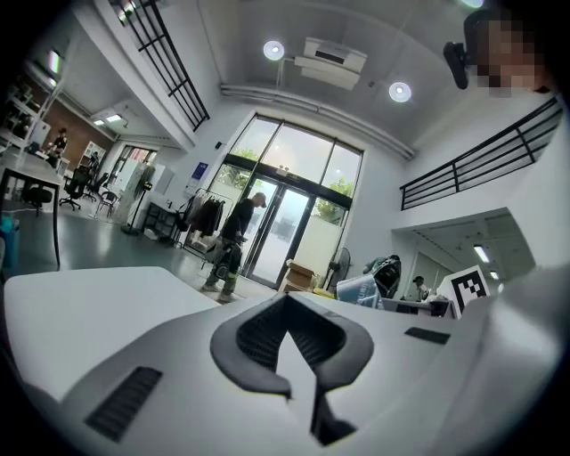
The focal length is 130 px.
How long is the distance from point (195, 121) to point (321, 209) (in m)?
4.228

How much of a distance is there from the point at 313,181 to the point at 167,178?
373.0 centimetres

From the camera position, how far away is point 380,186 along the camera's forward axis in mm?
3002

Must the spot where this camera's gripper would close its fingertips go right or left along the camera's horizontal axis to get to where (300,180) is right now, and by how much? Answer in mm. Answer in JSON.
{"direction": "right", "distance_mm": 358}

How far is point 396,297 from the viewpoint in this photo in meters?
2.625

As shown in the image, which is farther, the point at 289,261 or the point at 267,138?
the point at 267,138

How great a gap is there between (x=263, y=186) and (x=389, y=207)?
3262 mm

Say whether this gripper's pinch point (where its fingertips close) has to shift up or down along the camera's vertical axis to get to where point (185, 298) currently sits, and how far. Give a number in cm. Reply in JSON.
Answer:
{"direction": "down", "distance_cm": 19.9}

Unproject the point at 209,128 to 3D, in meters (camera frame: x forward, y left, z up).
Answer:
(2.993, 2.140, 2.810)

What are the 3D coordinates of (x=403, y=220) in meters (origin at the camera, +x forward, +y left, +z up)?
(2.541, -2.721, 0.176)

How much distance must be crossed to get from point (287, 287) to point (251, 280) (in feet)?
3.732

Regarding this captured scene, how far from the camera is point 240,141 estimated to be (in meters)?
3.316

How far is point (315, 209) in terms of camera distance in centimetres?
317.0

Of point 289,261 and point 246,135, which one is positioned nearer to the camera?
point 289,261

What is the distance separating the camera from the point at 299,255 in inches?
118.54

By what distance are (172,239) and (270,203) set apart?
2.466 metres

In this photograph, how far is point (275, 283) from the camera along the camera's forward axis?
2.903 metres

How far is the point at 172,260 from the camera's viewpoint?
6.491 feet

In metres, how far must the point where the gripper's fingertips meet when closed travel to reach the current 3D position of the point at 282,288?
2.381

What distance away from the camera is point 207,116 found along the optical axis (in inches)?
114.98

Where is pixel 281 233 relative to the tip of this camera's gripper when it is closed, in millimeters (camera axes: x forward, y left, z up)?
(2944, 93, -79)

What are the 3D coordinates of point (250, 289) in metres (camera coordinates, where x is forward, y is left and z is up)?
(2.445, 0.679, -1.190)

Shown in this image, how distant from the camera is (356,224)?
2850 millimetres

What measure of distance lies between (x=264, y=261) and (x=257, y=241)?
1.550ft
